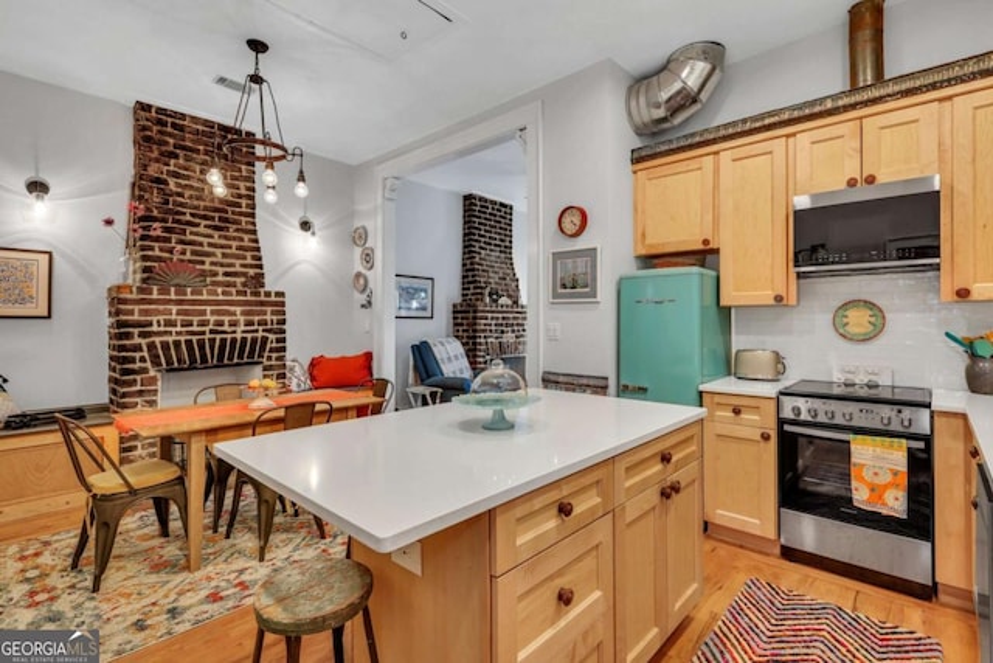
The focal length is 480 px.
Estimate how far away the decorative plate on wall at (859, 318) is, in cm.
276.8
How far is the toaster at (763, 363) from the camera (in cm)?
295.3
